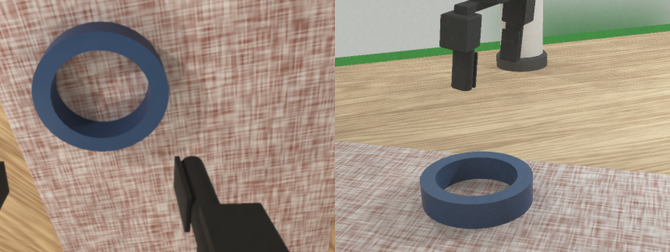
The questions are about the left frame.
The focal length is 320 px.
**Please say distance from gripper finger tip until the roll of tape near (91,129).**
Roughly 124 mm.

